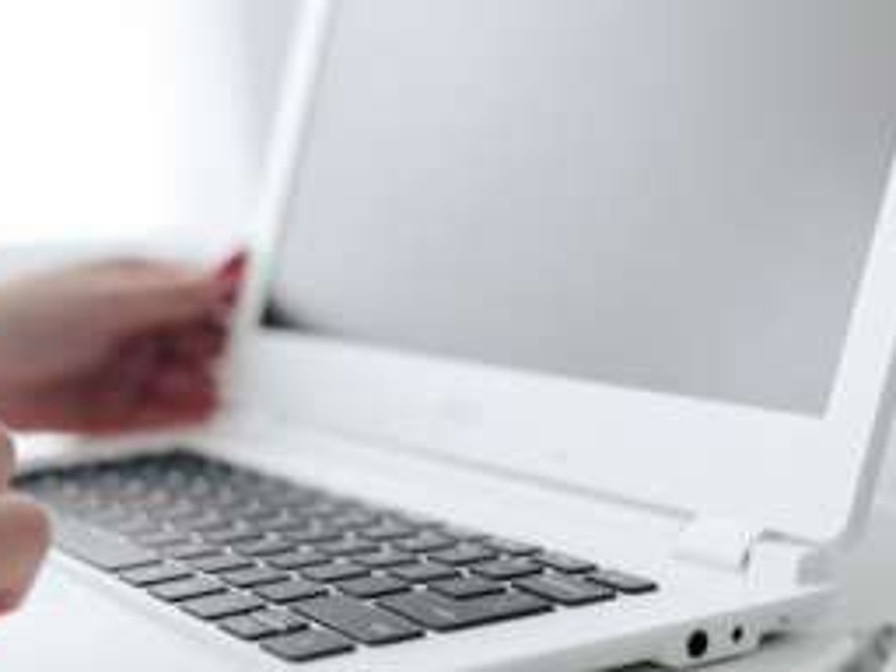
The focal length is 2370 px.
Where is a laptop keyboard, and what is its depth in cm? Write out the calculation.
Position in the image: (306, 558)
Edge pixels: (19, 481), (656, 586)
Size in pixels = sqrt((656 - 19)^2 + (586 - 481)^2) = 646 px
Actual size ≈ 21.5 cm
Depth = focal length * actual size / size in pixels = 2370 * 21.5 / 646 = 78.9 cm
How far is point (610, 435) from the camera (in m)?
0.853
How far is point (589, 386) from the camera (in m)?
0.873
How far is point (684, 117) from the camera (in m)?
0.856
